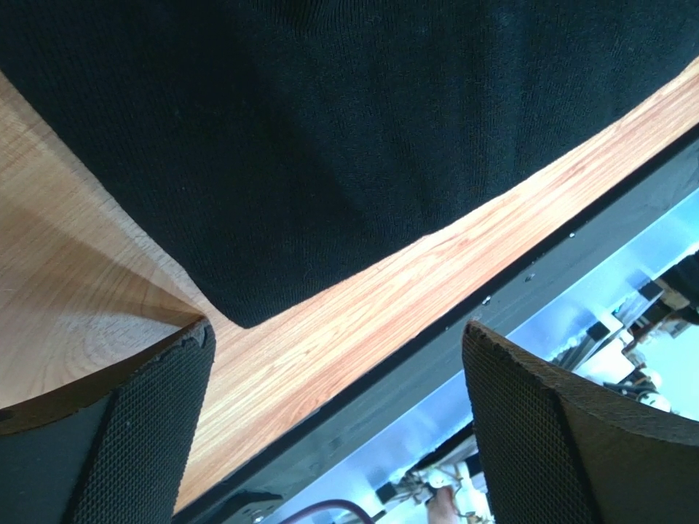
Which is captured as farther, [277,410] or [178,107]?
[277,410]

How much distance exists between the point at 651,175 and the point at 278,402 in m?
0.282

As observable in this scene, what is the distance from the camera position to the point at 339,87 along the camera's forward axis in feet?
0.303

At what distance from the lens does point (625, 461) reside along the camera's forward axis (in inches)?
2.44

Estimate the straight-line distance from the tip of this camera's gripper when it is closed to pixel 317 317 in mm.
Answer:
42

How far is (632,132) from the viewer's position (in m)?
0.242

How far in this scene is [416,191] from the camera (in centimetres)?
12.0

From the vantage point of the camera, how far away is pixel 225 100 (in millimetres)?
84

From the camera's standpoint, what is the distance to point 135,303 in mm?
122

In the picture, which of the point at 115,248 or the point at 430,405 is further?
the point at 430,405

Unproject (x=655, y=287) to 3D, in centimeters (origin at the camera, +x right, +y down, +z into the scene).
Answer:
(49.5, 4.1, 77.3)

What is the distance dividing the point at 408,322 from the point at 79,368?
0.169 metres

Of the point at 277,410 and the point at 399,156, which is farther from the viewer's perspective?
the point at 277,410

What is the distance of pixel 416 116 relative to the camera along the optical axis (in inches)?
4.15

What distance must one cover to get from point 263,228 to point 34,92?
5.1 cm

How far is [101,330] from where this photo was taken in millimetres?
122

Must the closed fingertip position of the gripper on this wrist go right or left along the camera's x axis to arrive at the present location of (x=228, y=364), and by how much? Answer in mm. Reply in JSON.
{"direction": "left", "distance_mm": 40}

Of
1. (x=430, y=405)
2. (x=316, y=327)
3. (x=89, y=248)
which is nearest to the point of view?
(x=89, y=248)

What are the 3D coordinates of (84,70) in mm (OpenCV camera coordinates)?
(-40, -29, 69)

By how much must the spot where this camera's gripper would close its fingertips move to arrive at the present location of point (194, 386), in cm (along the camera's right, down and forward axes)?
(-3.6, 1.3, -2.4)

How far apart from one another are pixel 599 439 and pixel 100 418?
0.254 feet

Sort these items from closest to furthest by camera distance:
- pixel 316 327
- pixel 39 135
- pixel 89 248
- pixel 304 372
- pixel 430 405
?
1. pixel 39 135
2. pixel 89 248
3. pixel 316 327
4. pixel 304 372
5. pixel 430 405

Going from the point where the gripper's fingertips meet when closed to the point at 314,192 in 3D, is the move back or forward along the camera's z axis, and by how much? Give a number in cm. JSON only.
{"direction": "back", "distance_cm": 4.2}

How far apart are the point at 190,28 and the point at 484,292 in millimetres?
267

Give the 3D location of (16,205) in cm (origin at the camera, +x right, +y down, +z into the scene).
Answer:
(-6.1, -1.0, 8.5)

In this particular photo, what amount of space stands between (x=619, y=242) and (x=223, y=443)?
0.345m

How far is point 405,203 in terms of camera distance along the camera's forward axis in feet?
0.399
